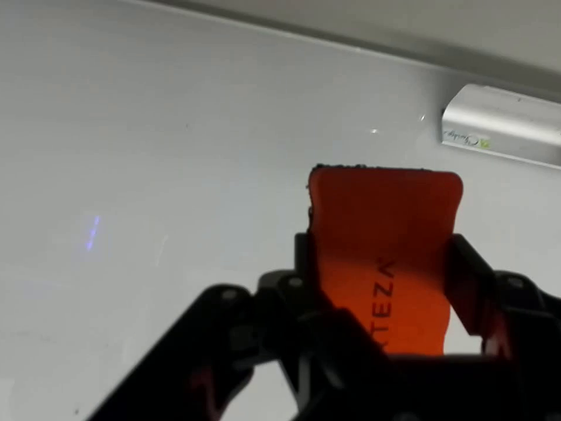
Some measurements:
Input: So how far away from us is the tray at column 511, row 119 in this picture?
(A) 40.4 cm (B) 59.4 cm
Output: (A)
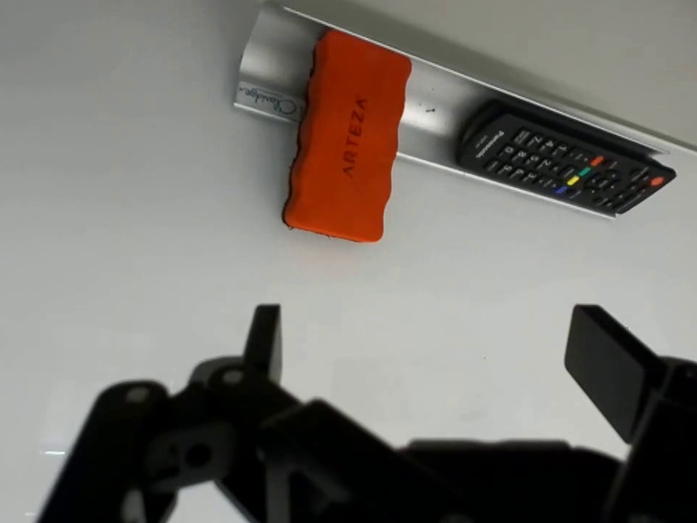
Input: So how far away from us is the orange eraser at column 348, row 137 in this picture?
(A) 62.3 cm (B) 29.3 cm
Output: (B)
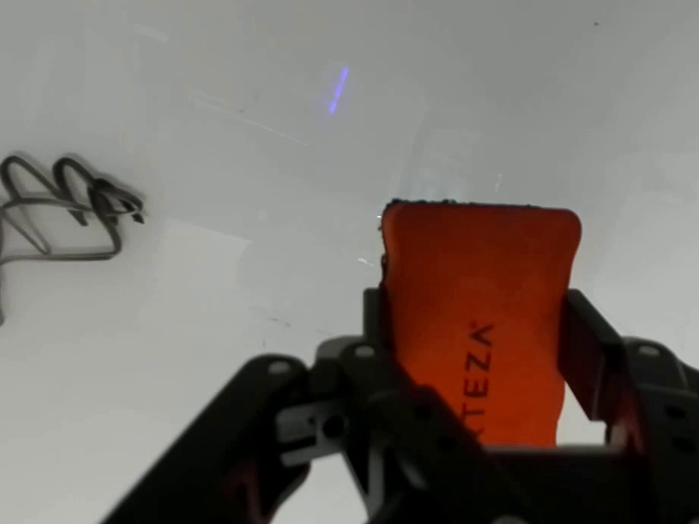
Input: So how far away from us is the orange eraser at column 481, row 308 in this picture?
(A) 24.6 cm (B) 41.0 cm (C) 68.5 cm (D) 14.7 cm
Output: (D)
